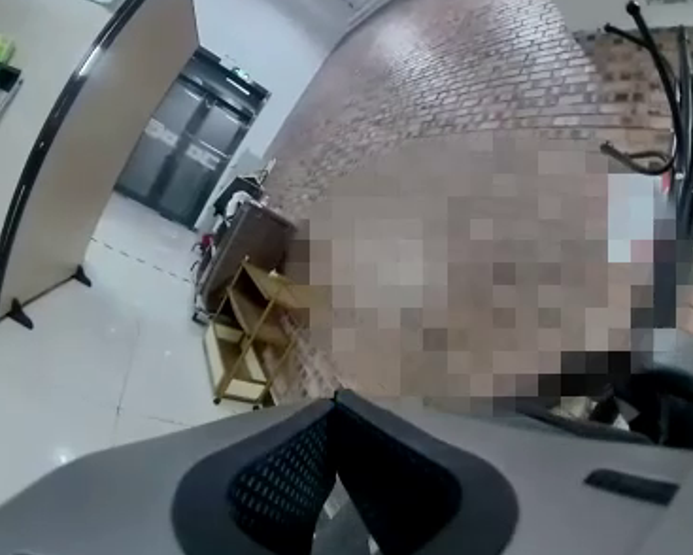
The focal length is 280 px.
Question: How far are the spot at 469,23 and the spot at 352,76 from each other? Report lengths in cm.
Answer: 162.2 cm

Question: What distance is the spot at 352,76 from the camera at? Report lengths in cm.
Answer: 279.0 cm

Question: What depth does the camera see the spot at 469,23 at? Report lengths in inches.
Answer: 58.3 in

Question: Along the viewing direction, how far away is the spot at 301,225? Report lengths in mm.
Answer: 2168 mm

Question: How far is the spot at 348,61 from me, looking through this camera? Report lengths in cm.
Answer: 320.1 cm

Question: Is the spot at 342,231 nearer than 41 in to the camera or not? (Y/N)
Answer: N

